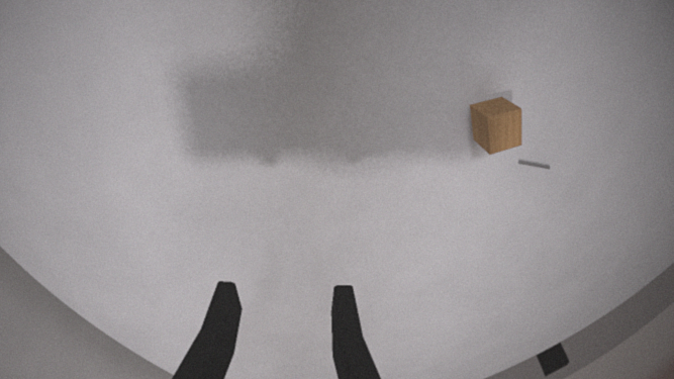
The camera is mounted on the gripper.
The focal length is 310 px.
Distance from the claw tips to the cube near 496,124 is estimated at 15 centimetres.
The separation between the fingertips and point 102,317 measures 31 centimetres.
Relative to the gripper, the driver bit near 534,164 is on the right.
